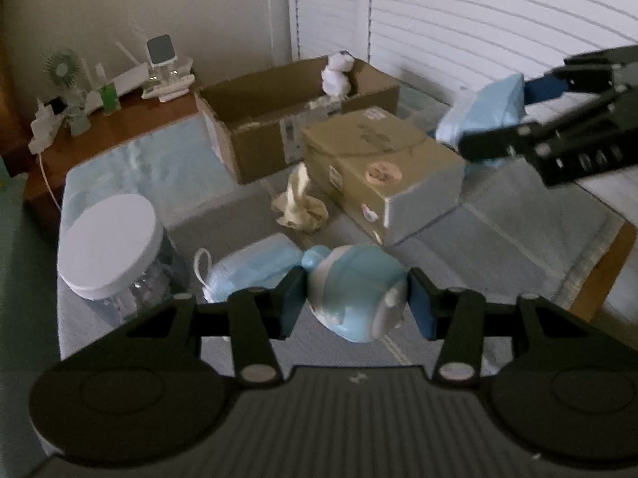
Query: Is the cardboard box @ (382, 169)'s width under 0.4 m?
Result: Yep
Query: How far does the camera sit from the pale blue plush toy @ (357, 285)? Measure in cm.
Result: Approximately 13 cm
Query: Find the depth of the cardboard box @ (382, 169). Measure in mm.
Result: Approximately 273 mm
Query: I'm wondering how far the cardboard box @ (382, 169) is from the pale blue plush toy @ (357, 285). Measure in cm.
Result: Approximately 16 cm
